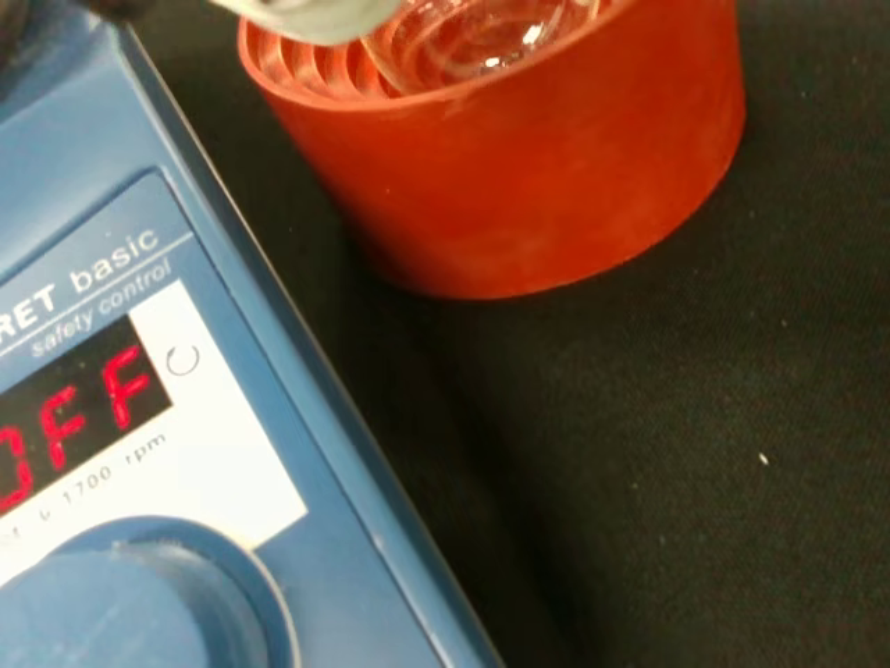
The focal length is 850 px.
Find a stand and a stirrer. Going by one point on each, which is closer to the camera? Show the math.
Stand: at (558, 169), depth ~ 14.3 cm
Stirrer: at (125, 472), depth ~ 10.9 cm
Comparison: 10.9 < 14.3
Closer to the camera: stirrer
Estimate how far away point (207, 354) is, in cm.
11.4
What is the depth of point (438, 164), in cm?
14.2
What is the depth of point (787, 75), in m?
0.180
